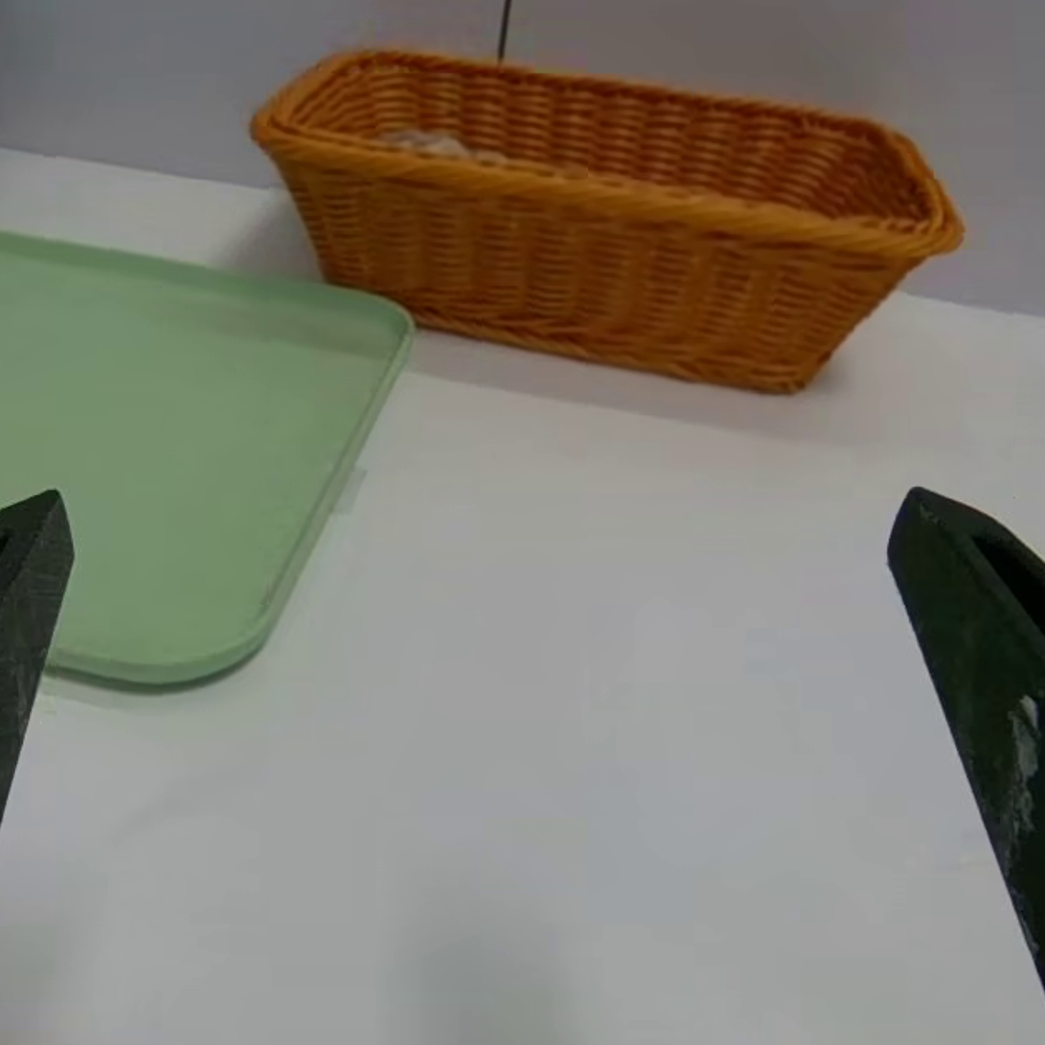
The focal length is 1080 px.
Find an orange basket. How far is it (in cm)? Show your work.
Pixel: (642, 256)
Opposite edges: (282, 176), (910, 267)
Size in pixels = √((910 - 282)² + (267 - 176)²) = 635 px
Real size ≈ 25.2 cm
Distance = focal length × real size / size in pixels = 1080 × 25.2 / 635 = 42.9 cm
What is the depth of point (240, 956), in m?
0.233
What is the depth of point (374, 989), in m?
0.229
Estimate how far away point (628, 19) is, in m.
0.558
